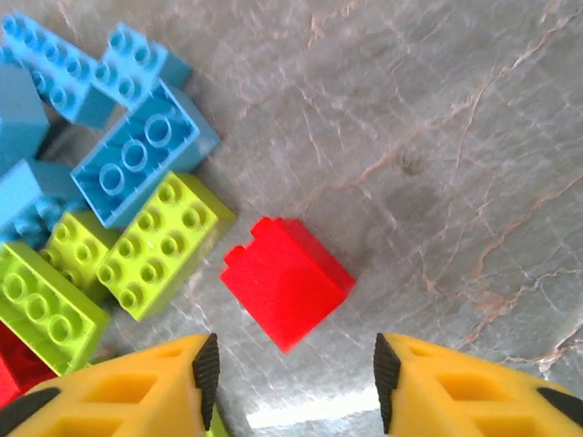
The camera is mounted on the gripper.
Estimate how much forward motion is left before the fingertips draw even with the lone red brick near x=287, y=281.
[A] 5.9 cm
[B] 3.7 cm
B
